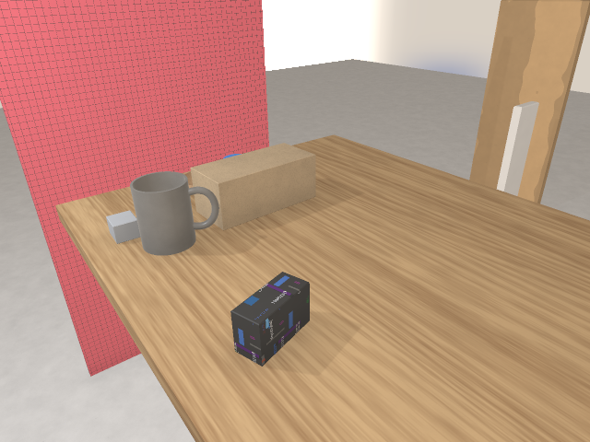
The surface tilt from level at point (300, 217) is 0 degrees.
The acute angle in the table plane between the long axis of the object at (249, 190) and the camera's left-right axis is 39 degrees.
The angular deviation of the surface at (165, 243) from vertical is 0 degrees.
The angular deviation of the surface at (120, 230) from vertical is 1 degree.
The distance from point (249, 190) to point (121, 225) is 183 mm.
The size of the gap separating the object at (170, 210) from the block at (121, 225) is 10 mm.
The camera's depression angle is 28 degrees.
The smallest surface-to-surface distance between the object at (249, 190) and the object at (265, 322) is 201 mm.
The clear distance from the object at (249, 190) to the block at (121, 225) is 95 mm.
